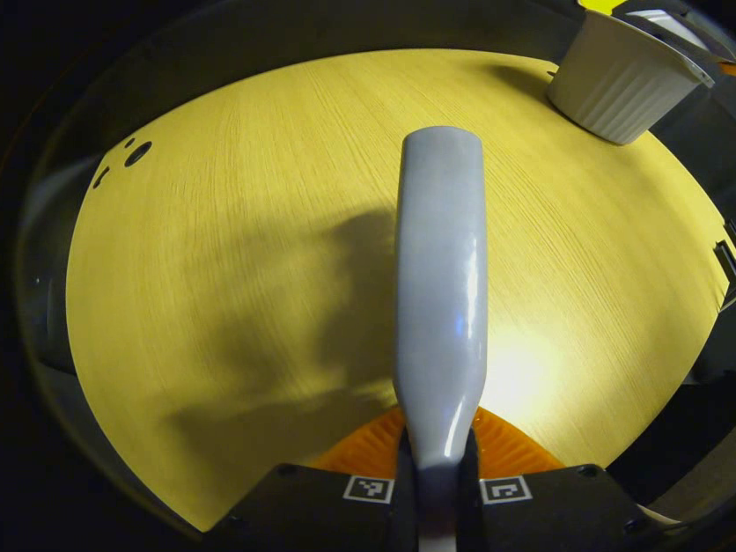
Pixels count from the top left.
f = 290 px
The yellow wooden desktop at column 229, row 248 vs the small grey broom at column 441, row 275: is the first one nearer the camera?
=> no
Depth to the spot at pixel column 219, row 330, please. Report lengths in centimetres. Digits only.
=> 16.7
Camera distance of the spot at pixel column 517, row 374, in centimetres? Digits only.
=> 14.5
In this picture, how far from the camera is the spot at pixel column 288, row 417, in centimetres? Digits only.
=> 14.7
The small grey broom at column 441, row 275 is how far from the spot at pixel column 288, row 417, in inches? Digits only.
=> 5.3
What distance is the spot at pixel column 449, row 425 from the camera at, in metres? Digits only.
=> 0.086
